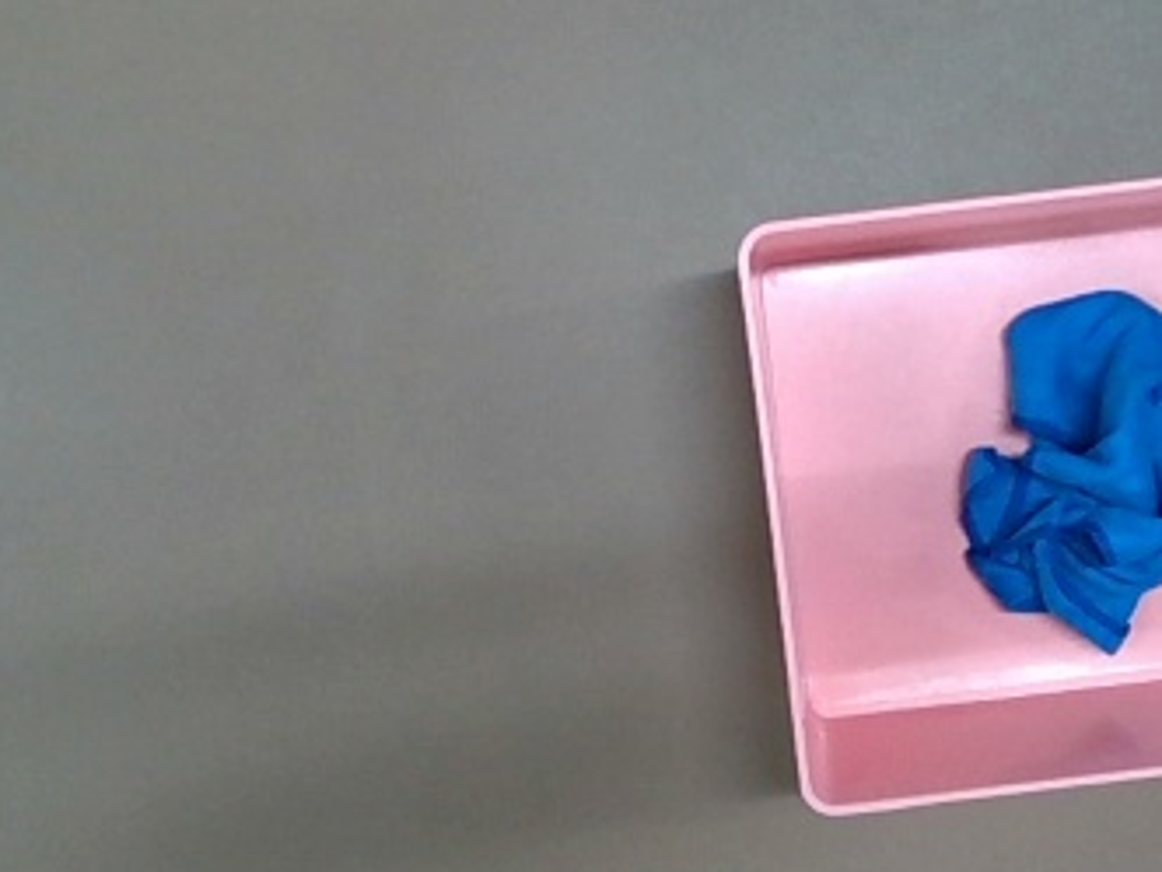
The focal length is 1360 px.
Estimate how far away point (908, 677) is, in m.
0.65
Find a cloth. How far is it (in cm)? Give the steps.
Position in the image: (1083, 523)
Edge pixels: (1054, 614), (1147, 305)
Apparent size = √((1147 - 1054)² + (614 - 305)²) = 323 px
Actual size ≈ 14.8 cm
Distance from the camera = focal length · actual size / apparent size = 1360 · 14.8 / 323 = 62.3 cm
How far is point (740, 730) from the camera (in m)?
0.66
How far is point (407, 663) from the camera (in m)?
0.65
